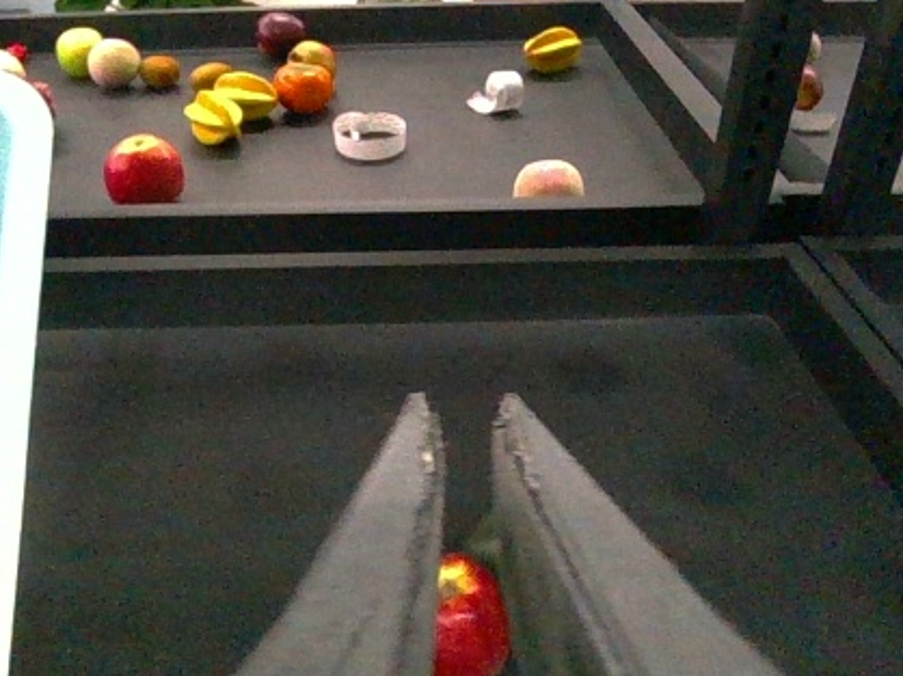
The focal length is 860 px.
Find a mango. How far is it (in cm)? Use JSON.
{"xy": [551, 50], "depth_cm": 136.2}
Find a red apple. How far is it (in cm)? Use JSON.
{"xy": [143, 169], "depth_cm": 101.8}
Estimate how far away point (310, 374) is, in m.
0.774
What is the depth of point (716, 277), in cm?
81.8
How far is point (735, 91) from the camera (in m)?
0.779
